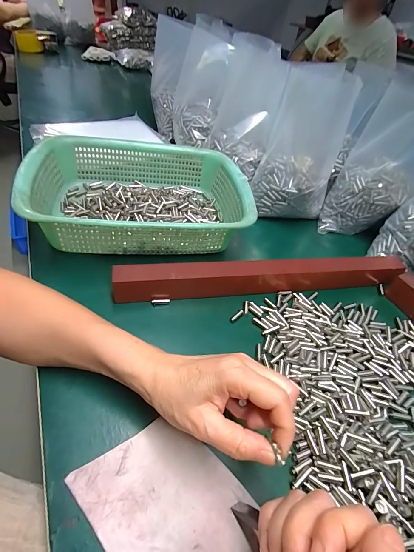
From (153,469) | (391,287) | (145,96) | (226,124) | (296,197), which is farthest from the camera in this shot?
(145,96)

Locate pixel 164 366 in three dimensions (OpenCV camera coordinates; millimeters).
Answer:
(-33, 70, 219)

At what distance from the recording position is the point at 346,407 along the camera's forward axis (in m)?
0.269

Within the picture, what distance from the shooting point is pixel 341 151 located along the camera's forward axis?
1.693 ft

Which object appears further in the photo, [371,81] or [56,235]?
[371,81]

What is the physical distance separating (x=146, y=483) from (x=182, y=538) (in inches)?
1.66

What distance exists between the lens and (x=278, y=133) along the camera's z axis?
507 mm

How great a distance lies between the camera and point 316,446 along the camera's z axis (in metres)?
0.244

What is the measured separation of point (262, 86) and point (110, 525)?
583 mm

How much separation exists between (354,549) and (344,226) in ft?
1.508

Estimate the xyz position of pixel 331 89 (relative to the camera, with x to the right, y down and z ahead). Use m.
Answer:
(0.196, -0.293, 0.445)

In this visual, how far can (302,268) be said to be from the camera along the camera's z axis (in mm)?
365

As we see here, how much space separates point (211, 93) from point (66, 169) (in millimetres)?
346

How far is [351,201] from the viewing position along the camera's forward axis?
18.59 inches

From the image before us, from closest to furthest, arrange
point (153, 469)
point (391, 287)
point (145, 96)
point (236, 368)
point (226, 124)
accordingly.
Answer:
point (236, 368), point (153, 469), point (391, 287), point (226, 124), point (145, 96)

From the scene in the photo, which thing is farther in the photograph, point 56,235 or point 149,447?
point 56,235

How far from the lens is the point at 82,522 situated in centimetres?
19.5

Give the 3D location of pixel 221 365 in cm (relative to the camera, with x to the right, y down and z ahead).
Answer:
(1.0, 6.2, 19.5)

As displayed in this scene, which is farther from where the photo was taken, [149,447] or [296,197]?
[296,197]

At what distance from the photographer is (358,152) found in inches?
18.62

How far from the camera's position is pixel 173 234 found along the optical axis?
35.8 centimetres

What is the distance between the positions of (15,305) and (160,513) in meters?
0.204

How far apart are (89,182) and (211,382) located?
413 mm
